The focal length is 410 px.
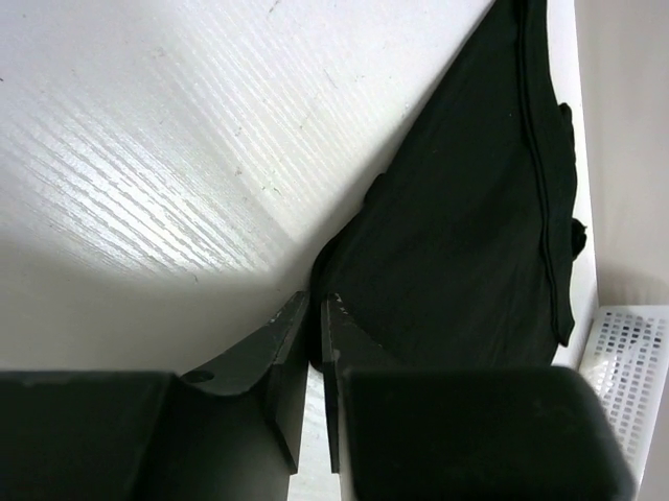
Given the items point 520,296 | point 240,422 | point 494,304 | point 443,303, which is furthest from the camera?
point 520,296

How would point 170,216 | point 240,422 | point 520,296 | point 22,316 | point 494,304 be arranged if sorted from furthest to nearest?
point 520,296, point 494,304, point 170,216, point 22,316, point 240,422

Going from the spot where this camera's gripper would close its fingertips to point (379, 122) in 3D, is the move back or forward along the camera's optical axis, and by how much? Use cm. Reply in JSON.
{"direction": "forward", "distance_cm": 1.9}

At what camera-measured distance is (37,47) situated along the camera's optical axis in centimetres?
8.2

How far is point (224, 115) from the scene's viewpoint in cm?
11.6

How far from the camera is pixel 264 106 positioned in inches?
4.93

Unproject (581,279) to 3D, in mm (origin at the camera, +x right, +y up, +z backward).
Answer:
(346, -31, -548)

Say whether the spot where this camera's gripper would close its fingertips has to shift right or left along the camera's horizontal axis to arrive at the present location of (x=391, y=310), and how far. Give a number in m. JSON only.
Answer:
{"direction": "right", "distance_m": 0.036}

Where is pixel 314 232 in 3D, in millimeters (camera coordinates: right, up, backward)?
(-5, 9, -151)

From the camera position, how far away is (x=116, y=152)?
0.097 m

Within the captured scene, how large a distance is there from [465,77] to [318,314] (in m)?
0.152

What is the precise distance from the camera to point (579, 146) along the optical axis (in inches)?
16.56

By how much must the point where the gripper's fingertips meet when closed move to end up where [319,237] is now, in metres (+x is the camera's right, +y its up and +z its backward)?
(0.002, 0.024, -0.004)

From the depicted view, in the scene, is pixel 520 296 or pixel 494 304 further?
pixel 520 296

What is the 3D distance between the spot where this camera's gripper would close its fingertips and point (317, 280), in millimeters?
11

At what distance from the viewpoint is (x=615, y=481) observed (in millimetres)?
28

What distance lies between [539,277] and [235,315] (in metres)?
0.325

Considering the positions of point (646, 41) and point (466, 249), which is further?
point (646, 41)

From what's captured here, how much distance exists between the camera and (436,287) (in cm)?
22.6

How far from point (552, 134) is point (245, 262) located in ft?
0.954

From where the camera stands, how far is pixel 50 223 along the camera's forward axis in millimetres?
89

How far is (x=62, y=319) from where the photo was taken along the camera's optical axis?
9.5 centimetres

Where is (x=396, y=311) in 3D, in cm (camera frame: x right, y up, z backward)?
(3.4, -2.7, -20.0)

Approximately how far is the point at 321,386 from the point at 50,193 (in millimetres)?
123

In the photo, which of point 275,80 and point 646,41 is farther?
point 646,41

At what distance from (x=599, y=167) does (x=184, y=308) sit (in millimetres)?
540

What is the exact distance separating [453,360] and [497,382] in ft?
0.779
